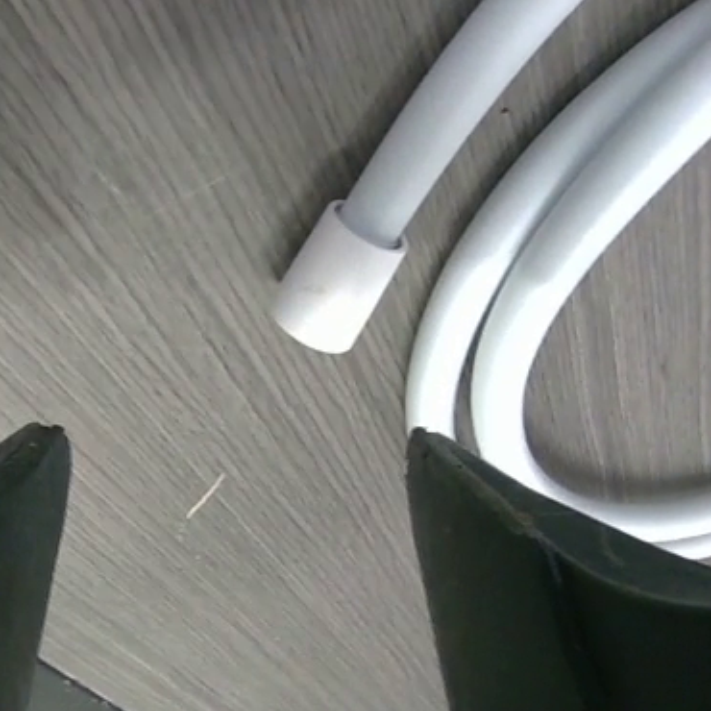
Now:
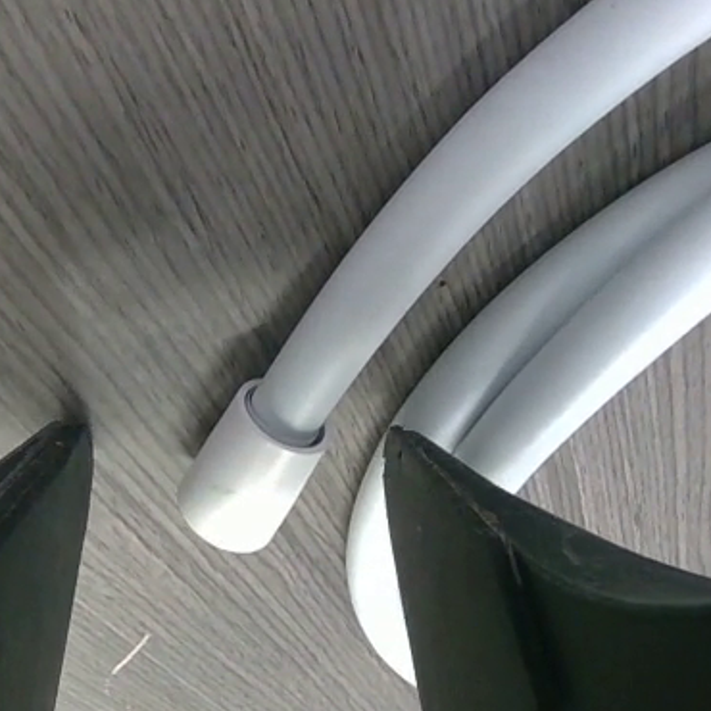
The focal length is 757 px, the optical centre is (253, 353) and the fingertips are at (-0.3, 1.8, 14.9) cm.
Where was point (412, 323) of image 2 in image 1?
[475, 149]
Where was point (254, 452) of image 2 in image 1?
[345, 253]
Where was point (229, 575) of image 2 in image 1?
[299, 411]
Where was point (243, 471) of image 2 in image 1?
[335, 270]
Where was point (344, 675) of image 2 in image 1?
[393, 530]
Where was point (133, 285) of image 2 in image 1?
[245, 100]
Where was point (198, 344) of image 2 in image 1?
[294, 164]
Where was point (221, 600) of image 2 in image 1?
[290, 439]
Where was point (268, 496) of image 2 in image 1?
[352, 302]
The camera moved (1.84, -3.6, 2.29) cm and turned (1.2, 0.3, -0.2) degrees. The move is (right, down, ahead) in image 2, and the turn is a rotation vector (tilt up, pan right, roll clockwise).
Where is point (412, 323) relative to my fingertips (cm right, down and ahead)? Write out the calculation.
In image 1: (475, 149)
Lens distortion: small
Without the rotation = (475, 149) rotated by (-1.2, -0.3, 0.2) degrees = (470, 167)
Shift in y = 167 − 323 = -156 px
Pixels from centre = 167 − 353 = -186 px
Depth = (focal length × move down − pixels from centre × move ahead) ÷ shift = (757 × (-3.6) − (-186) × 2.29) ÷ (-156) = (-2725.2 − (-425.94)) ÷ (-156) = -2299.26 ÷ (-156) = 14.7 cm
Right of the camera = (x − centre x) × depth ÷ focal length = (412 − 253) × 14.7 ÷ 757 = 3.1 cm
Down from the camera = (y − centre y) × depth ÷ focal length = (323 − 353) × 14.7 ÷ 757 = -0.6 cm
Offset = (right, down, depth) − fingertips = (3.1, -0.6, 14.7) − (-0.3, 1.8, 14.9) = (3.4, -2.4, -0.2) cm
Between the fingers? no
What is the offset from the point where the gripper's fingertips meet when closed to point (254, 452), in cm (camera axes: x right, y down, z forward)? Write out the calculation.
In image 1: (345, 253)
Lens distortion: small
Without the rotation = (345, 253) rotated by (-1.2, -0.3, 0.2) degrees = (341, 269)
Shift in y = 269 − 452 = -183 px
Pixels from centre = 269 − 353 = -84 px
Depth = (focal length × move down − pixels from centre × move ahead) ÷ shift = (757 × (-3.6) − (-84) × 2.29) ÷ (-183) = (-2725.2 − (-192.36)) ÷ (-183) = -2532.84 ÷ (-183) = 13.8 cm
Right of the camera = (x − centre x) × depth ÷ focal length = (254 − 253) × 13.8 ÷ 757 = 0.0 cm
Down from the camera = (y − centre y) × depth ÷ focal length = (452 − 353) × 13.8 ÷ 757 = 1.8 cm
Offset = (right, down, depth) − fingertips = (0.0, 1.8, 13.8) − (-0.3, 1.8, 14.9) = (0.3, 0.0, -1.1) cm
Between the fingers? yes
